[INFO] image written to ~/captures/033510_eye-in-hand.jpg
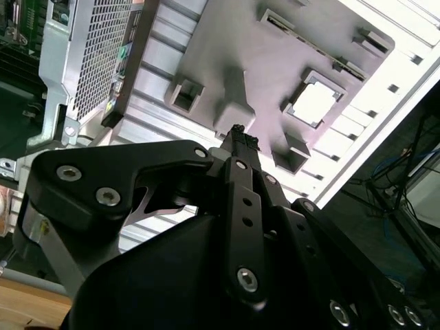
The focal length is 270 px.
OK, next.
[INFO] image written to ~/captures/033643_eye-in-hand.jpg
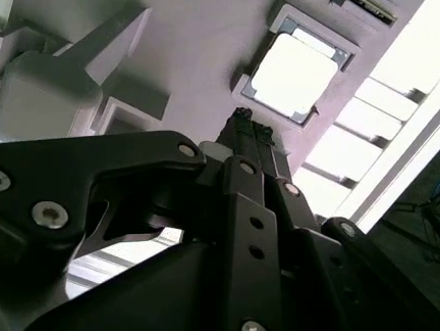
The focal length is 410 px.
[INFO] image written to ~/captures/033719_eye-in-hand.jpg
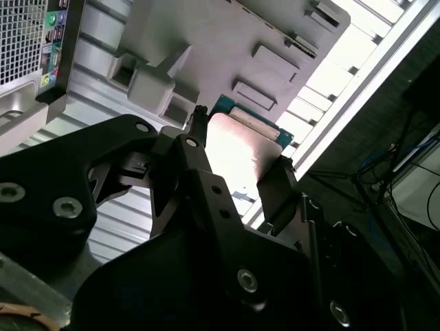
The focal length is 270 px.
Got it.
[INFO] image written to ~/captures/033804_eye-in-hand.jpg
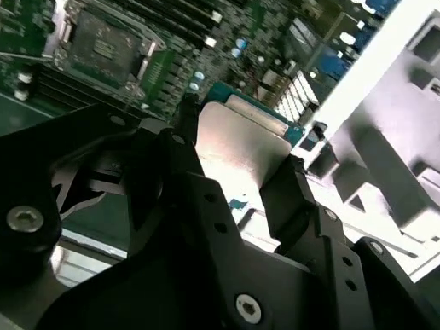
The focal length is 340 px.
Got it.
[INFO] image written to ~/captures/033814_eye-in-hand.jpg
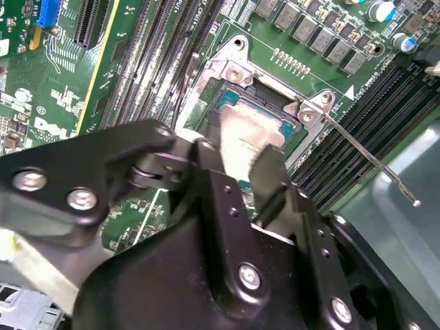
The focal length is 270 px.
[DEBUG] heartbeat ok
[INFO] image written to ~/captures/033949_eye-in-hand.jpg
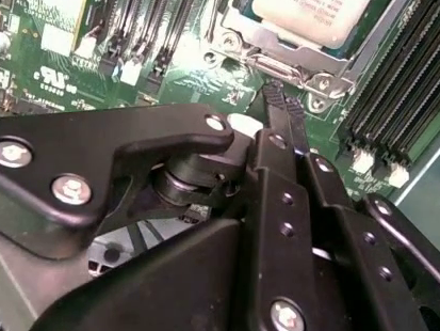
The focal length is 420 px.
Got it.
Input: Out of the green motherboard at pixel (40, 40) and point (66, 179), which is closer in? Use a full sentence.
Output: Of the two, the green motherboard at pixel (40, 40) and point (66, 179), the one nearest the camera is point (66, 179).
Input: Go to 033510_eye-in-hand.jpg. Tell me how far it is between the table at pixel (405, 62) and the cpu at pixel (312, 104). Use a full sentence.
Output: The table at pixel (405, 62) and the cpu at pixel (312, 104) sit about 0.124 meters from each other.
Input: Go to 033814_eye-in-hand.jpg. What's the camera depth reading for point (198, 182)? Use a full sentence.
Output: The depth of point (198, 182) is 0.093 meters.
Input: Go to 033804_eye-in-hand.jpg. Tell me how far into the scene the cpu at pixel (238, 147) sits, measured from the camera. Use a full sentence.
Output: The cpu at pixel (238, 147) appears at a camera distance of 0.143 meters.
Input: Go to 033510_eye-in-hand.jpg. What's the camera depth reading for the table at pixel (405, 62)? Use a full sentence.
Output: The camera sees the table at pixel (405, 62) at a depth of 0.335 meters.
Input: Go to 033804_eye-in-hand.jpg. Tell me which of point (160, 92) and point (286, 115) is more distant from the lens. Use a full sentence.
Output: Seen from the camera, of point (160, 92) and point (286, 115) the further one is point (160, 92).
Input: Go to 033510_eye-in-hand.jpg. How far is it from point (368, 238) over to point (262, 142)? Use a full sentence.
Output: The distance from point (368, 238) to point (262, 142) is 1.557 meters.
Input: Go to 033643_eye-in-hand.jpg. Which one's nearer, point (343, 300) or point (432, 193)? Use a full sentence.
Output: Between point (343, 300) and point (432, 193), the one closer to the camera is point (343, 300).
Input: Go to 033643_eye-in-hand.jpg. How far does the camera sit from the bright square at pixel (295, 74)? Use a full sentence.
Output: The camera depth at the bright square at pixel (295, 74) is 0.249 meters.
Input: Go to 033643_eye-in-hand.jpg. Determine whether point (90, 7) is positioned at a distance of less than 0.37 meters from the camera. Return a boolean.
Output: true
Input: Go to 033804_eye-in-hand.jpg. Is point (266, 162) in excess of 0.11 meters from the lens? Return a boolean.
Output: true
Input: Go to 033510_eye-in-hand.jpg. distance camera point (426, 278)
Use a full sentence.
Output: The z-distance from the camera to point (426, 278) is 1.791 meters.
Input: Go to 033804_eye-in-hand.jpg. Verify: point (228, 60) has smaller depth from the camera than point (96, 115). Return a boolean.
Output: false
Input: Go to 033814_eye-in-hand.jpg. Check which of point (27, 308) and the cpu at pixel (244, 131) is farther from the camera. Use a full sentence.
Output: As for point (27, 308) and the cpu at pixel (244, 131), the farther away is point (27, 308).
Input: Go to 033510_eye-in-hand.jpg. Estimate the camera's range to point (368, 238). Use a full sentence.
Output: The camera depth at point (368, 238) is 1.621 meters.
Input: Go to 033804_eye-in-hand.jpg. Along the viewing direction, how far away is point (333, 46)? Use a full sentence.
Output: Looking through the camera, point (333, 46) is about 0.208 meters away.
